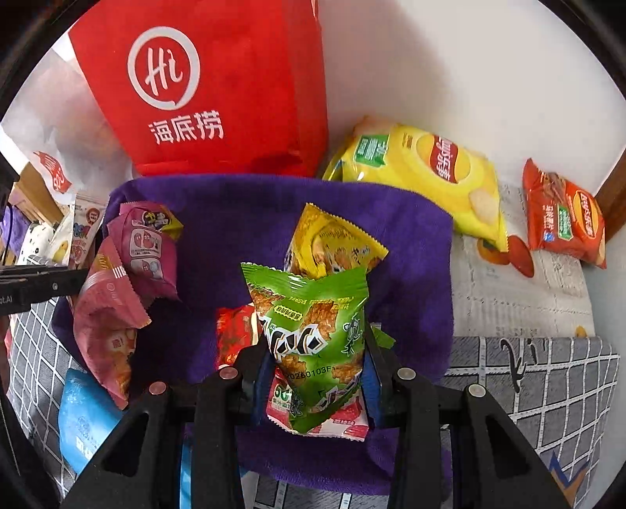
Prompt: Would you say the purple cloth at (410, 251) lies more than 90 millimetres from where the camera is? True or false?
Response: True.

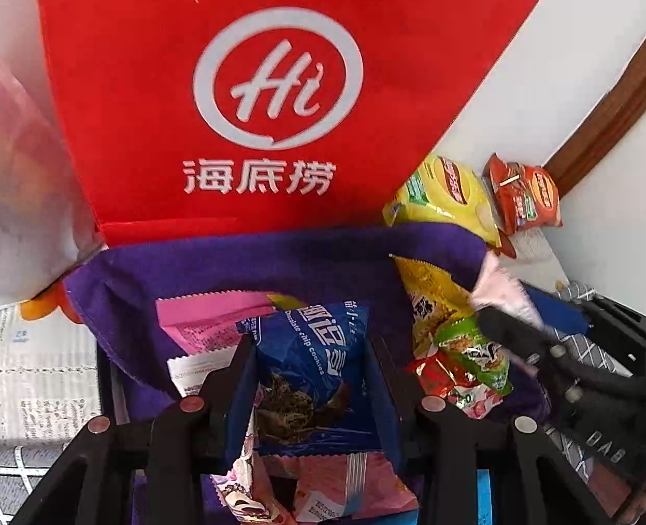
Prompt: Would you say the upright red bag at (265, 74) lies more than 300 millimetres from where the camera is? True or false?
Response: False.

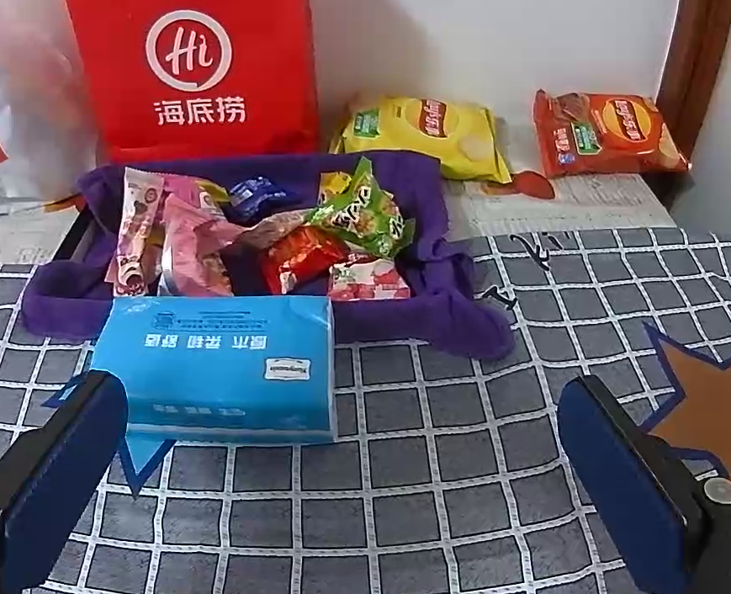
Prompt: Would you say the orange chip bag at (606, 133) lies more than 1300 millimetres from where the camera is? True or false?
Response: False.

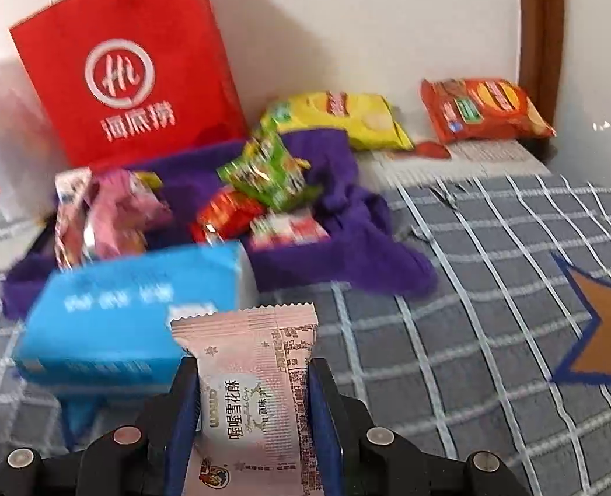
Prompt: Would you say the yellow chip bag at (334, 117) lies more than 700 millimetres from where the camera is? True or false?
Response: False.

